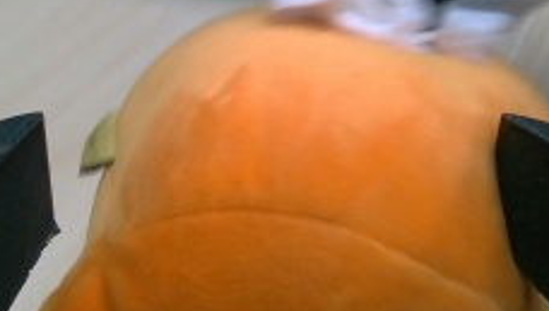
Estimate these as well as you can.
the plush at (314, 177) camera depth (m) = 0.09
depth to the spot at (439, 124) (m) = 0.09
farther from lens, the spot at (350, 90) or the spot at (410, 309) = spot at (350, 90)
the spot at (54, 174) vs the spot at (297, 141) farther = spot at (54, 174)
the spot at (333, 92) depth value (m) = 0.11
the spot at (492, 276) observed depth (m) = 0.09
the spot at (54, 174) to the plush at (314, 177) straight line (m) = 0.17
